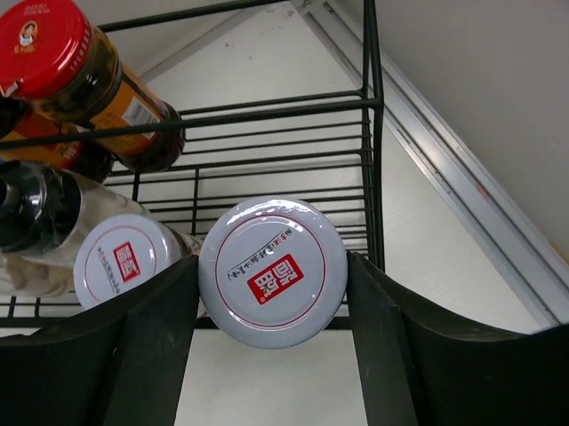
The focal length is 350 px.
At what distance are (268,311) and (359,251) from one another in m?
0.287

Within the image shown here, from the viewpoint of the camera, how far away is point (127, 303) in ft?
0.303

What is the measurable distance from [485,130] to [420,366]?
1.321ft

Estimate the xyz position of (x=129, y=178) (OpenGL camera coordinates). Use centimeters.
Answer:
(-21.8, 5.1, -48.6)

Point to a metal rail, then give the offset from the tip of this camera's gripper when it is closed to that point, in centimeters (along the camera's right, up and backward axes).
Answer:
[444, 169], offset (19.6, 7.5, -27.1)

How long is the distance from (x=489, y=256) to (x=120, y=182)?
18.66 inches

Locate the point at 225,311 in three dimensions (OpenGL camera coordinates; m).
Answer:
(-0.023, -0.037, -0.135)

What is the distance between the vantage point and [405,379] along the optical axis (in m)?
0.075

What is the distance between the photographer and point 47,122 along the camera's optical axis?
0.808 ft

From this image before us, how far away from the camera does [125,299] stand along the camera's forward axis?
0.096 meters

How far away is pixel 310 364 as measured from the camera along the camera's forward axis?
14.96 inches

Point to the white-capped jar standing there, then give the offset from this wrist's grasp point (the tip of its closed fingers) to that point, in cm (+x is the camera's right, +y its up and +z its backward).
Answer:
(124, 260), offset (-8.2, -0.5, -4.0)

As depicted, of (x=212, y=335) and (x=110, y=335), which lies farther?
(x=212, y=335)

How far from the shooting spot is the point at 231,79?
19.52 inches

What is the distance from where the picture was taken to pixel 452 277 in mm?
377

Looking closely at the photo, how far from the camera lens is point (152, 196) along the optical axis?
18.60 inches

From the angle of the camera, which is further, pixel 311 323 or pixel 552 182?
pixel 552 182

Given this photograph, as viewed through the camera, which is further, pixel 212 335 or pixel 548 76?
pixel 212 335

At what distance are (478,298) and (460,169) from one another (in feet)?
0.503
